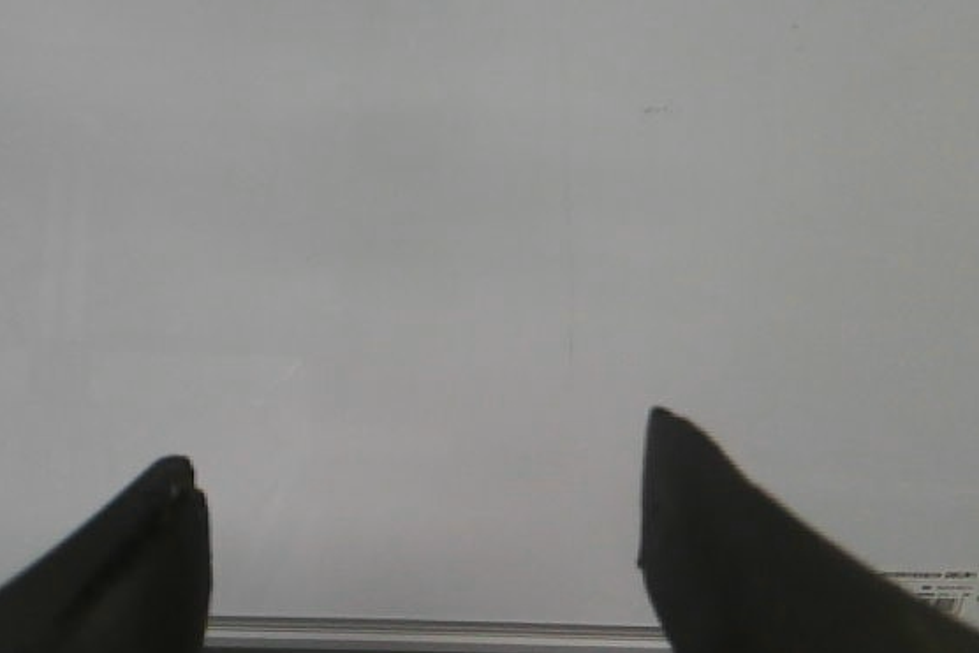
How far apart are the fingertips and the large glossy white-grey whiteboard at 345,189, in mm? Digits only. 217
